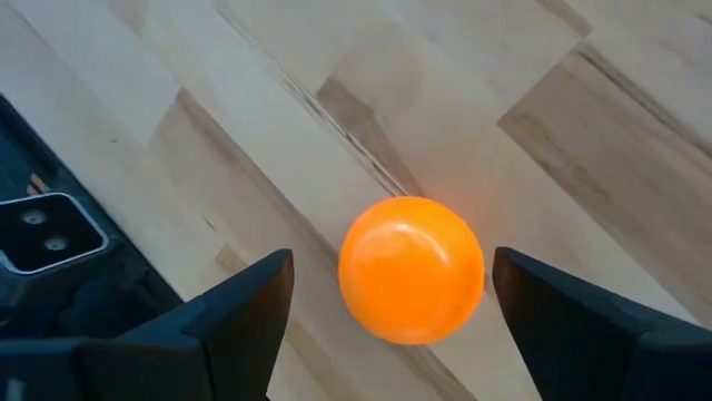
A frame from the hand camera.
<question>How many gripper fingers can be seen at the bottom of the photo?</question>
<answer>Two</answer>
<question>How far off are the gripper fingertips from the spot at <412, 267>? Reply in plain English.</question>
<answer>Around 0.006 m to the spot at <412, 267>.</answer>
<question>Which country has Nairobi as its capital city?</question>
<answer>Kenya</answer>
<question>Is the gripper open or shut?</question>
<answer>The gripper is open.</answer>
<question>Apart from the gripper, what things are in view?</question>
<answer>A shiny orange ball-like object, a wooden surface, and part of a dark device</answer>
